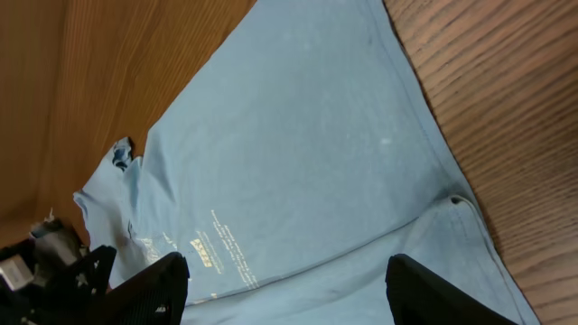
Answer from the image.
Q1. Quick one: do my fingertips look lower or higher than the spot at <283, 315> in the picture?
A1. The fingertips are higher in the picture.

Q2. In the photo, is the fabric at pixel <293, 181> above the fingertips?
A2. Yes.

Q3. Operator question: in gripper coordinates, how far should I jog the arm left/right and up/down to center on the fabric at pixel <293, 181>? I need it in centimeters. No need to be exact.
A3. 1 centimeter right, 6 centimeters down.

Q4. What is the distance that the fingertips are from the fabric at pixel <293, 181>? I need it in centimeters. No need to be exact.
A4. 18 centimeters.

